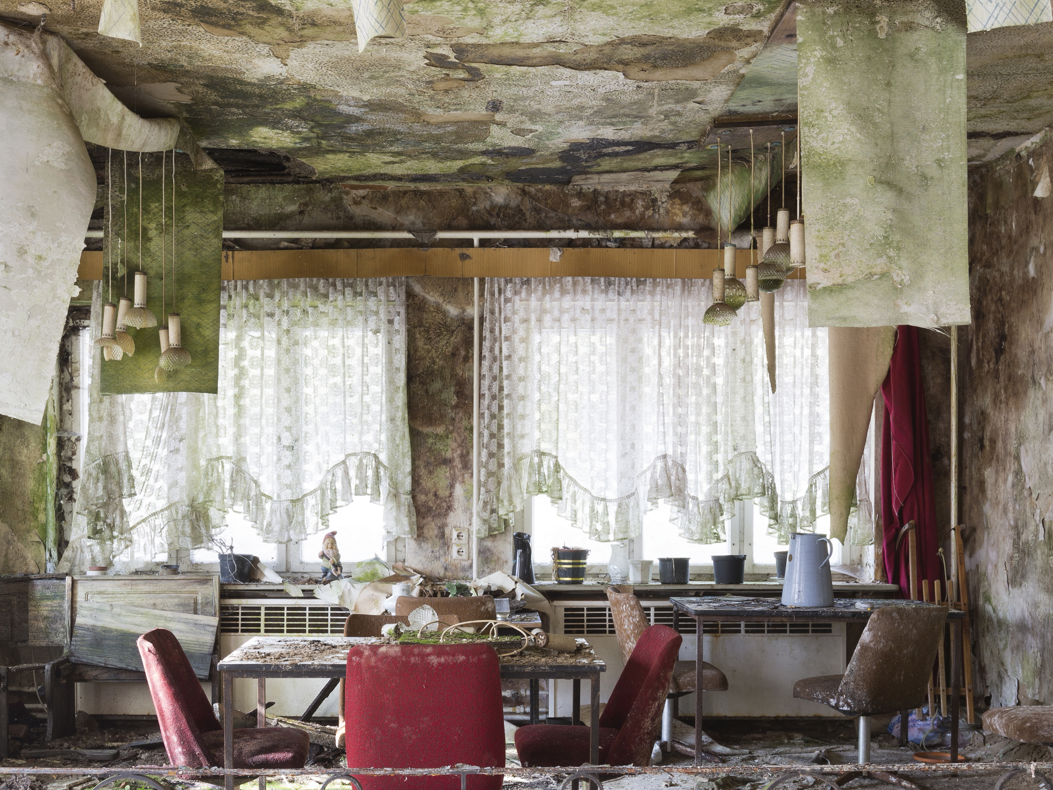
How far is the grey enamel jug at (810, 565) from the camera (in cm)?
617.6
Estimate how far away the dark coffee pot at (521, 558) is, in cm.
699.2
